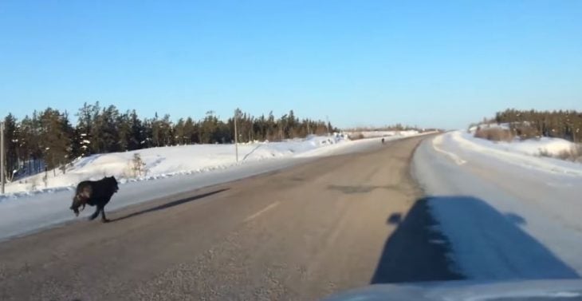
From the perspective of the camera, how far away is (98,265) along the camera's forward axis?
780 cm

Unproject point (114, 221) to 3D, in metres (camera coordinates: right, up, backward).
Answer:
(-3.78, -1.52, -12.29)

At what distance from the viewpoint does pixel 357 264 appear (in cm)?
768

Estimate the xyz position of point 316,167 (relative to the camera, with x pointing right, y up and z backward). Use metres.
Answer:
(1.40, -0.90, -30.98)

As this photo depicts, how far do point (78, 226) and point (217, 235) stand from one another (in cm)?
344

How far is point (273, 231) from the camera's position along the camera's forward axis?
413 inches

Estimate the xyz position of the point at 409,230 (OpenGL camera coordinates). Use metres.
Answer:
(2.15, -1.45, -10.43)

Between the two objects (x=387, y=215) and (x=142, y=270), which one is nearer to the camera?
(x=142, y=270)

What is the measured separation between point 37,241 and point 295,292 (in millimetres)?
5823

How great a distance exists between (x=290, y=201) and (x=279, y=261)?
7386 millimetres

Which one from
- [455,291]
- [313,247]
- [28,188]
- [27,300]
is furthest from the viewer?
[28,188]

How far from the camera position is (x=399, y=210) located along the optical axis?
13148mm

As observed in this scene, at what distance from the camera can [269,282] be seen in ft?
22.2

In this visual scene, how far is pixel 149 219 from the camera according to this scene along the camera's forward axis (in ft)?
40.8

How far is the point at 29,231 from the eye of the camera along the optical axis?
11.2 metres

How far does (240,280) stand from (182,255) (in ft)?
6.10

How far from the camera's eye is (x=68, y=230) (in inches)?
441

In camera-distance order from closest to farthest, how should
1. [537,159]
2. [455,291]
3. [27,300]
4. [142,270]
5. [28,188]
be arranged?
[455,291] → [27,300] → [142,270] → [537,159] → [28,188]

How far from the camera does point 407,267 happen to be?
24.3ft

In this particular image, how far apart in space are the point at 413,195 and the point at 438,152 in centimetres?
2987

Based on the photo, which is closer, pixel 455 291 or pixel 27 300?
pixel 455 291

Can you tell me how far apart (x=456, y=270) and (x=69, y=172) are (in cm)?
6415

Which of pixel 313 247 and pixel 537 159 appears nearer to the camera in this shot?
pixel 313 247
